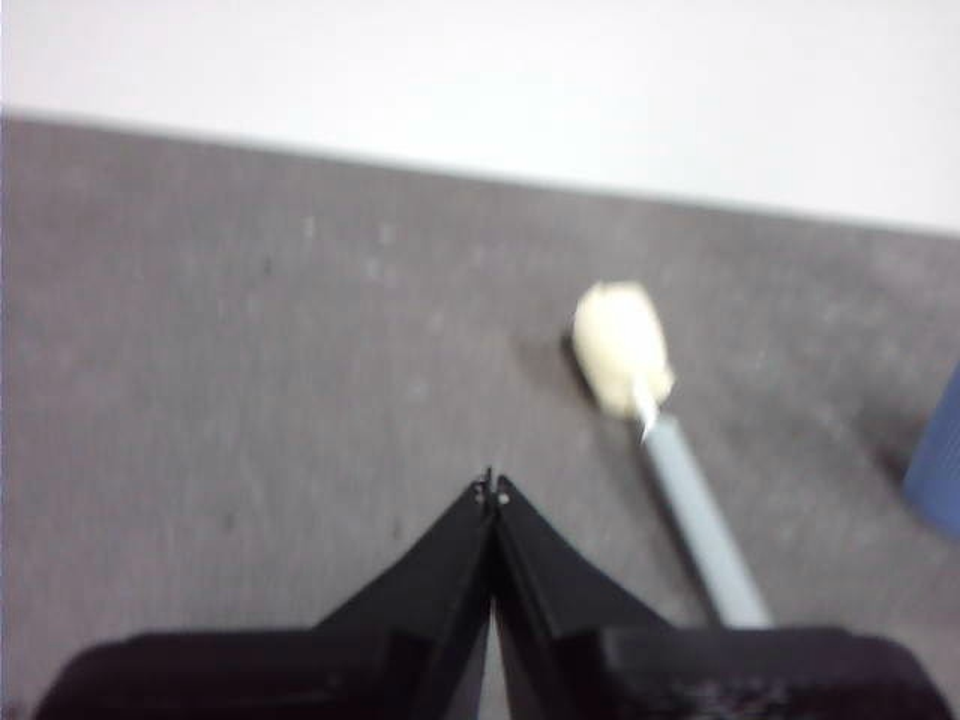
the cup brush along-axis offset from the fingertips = 22.9 cm
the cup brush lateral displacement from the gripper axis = 9.5 cm to the right
